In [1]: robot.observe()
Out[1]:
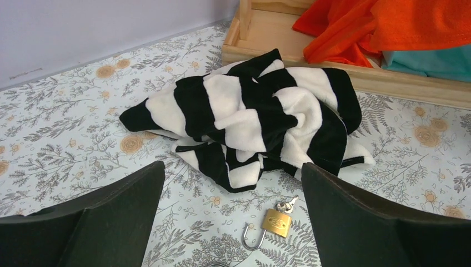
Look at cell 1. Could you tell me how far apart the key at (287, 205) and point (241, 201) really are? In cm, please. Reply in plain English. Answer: 7.1 cm
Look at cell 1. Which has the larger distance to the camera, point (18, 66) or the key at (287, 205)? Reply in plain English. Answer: It would be point (18, 66).
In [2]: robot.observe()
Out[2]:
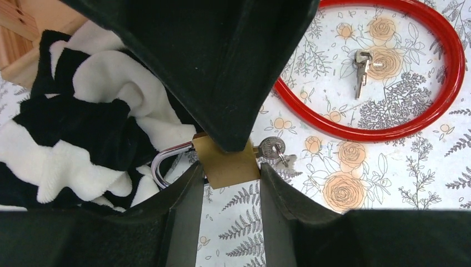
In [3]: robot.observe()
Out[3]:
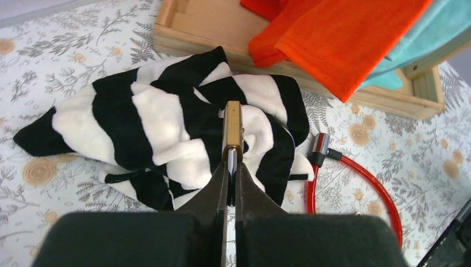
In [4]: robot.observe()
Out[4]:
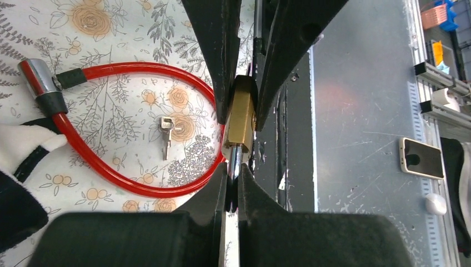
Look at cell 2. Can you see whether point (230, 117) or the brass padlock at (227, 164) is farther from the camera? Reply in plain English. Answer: The brass padlock at (227, 164) is further away.
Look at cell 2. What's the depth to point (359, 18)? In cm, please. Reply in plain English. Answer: Somewhere near 27.5 cm.
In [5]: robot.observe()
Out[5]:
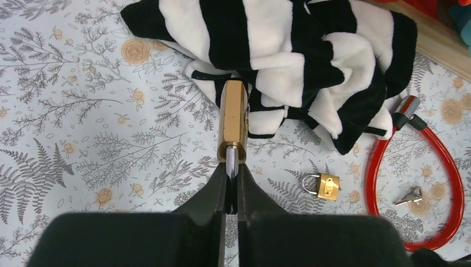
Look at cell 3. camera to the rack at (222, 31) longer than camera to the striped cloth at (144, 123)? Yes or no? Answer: Yes.
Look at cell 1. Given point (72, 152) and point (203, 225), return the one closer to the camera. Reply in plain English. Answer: Closer: point (203, 225)
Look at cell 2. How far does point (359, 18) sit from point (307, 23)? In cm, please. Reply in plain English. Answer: About 24.9 cm, straight-line.
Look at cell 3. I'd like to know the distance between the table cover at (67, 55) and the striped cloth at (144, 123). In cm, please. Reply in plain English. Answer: My estimate is 22.4 cm.
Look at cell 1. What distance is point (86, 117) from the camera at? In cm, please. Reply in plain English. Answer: Roughly 45.4 cm from the viewpoint.
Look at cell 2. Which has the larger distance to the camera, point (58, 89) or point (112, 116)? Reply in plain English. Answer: Point (58, 89) lies farther out.
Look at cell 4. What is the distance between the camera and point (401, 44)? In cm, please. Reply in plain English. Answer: Maybe 64.7 cm.
